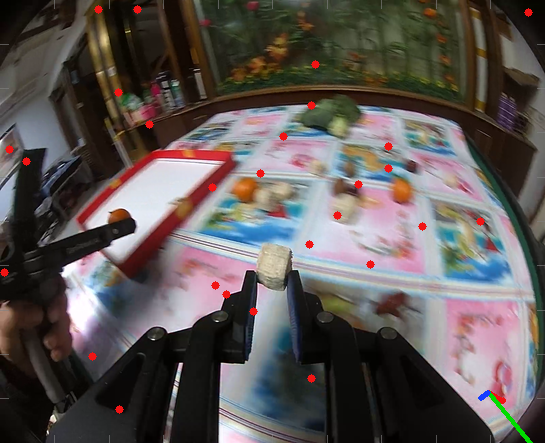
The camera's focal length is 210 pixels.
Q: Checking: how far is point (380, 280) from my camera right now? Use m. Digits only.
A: 0.165
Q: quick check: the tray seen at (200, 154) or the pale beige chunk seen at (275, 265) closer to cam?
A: pale beige chunk
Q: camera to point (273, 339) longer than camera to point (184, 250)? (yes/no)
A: no
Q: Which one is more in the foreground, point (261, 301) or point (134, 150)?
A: point (261, 301)
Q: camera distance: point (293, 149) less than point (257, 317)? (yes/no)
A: no
